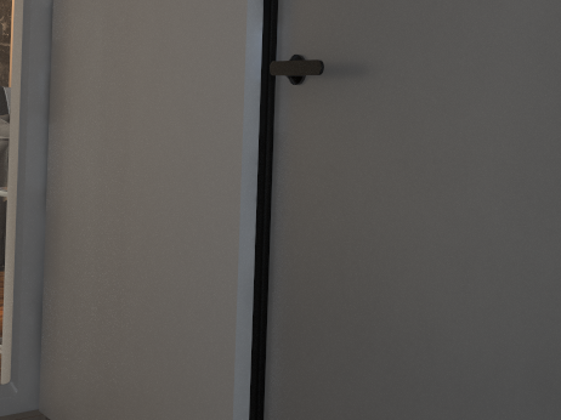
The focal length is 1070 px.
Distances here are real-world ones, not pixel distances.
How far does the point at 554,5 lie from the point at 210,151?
926mm

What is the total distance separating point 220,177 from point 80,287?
798 millimetres

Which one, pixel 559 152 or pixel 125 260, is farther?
pixel 125 260

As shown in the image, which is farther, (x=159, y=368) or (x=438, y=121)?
(x=159, y=368)

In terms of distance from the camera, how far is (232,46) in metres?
2.16

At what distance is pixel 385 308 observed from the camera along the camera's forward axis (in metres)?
1.85

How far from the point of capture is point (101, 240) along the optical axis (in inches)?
107

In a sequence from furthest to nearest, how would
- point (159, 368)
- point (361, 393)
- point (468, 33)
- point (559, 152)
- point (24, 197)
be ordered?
point (24, 197), point (159, 368), point (361, 393), point (468, 33), point (559, 152)

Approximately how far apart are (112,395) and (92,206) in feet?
1.56

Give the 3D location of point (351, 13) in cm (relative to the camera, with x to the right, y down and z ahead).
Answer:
(13, -35, 191)

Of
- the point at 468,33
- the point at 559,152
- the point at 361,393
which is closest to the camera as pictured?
the point at 559,152

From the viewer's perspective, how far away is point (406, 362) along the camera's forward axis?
1.81 m

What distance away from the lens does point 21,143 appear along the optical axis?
301 centimetres

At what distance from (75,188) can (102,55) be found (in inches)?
15.2

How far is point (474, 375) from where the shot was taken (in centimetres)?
167

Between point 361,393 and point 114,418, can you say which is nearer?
point 361,393

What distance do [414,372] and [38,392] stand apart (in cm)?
163

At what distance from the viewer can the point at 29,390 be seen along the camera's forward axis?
3.10 metres

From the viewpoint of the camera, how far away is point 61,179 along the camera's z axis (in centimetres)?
296

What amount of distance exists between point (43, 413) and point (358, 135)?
5.25 feet

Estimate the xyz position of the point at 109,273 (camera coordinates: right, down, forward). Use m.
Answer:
(-0.43, 0.16, 2.68)

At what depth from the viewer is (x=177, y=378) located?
2382 millimetres

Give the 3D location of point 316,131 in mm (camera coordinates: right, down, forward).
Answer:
(68, -148, 2009)
